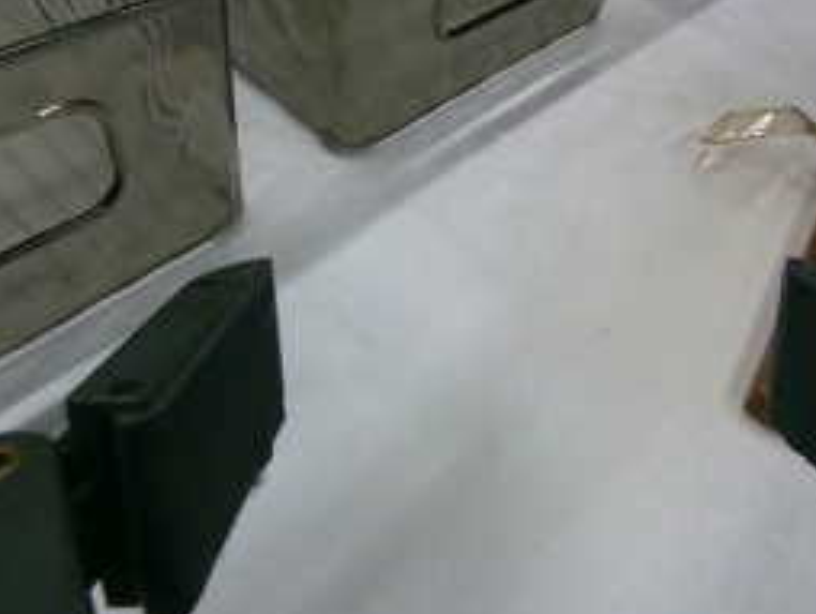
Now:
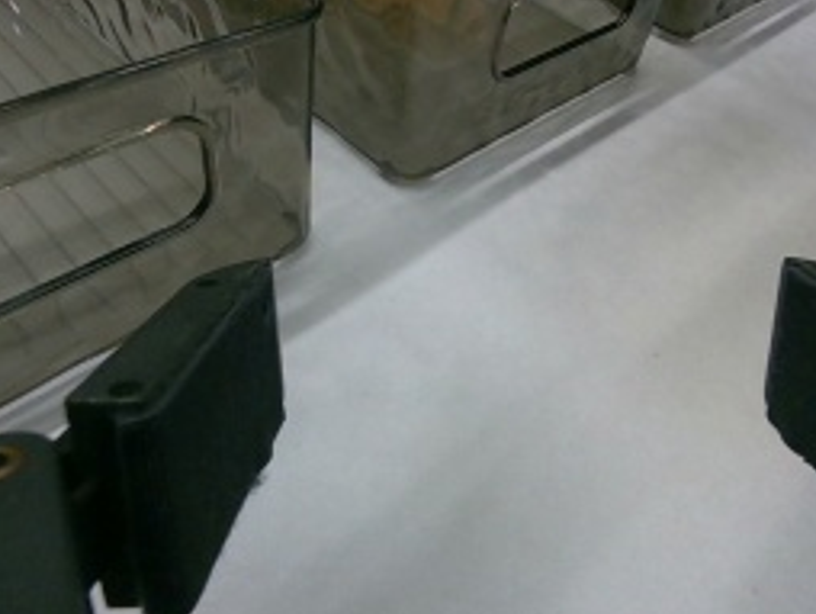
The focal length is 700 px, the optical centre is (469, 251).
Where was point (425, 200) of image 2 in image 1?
[369, 170]
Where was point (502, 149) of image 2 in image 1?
[453, 112]
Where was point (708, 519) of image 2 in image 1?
[653, 502]
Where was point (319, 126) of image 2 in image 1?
[255, 92]
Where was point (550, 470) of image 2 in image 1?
[493, 457]
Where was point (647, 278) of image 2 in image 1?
[601, 248]
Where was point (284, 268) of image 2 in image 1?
[216, 248]
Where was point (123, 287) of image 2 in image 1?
[33, 281]
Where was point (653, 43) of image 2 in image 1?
out of view
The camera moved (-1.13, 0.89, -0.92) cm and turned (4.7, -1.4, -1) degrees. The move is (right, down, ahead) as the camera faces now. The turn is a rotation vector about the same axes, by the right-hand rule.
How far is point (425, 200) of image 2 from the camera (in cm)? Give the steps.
In image 1: (369, 170)
Lens distortion: small
Without the rotation = (369, 170) rotated by (-4.7, 1.4, 1) degrees = (388, 226)
Parallax in x = 388 − 425 = -37 px
Pixels from centre = 388 − 469 = -81 px
Depth = (focal length × move right − pixels from centre × move ahead) / parallax = (700 × (-1.13) − (-81) × (-0.92)) / (-37) = (-791 − 74.52) / (-37) = -865.52 / (-37) = 23.4 cm
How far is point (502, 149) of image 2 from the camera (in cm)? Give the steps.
In image 1: (453, 112)
Lens distortion: small
Without the rotation = (453, 112) rotated by (-4.7, 1.4, 1) degrees = (472, 171)
Parallax in x = 472 − 502 = -30 px
Pixels from centre = 472 − 469 = 3 px
Depth = (focal length × move right − pixels from centre × move ahead) / parallax = (700 × (-1.13) − 3 × (-0.92)) / (-30) = (-791 − (-2.76)) / (-30) = -788.24 / (-30) = 26.3 cm
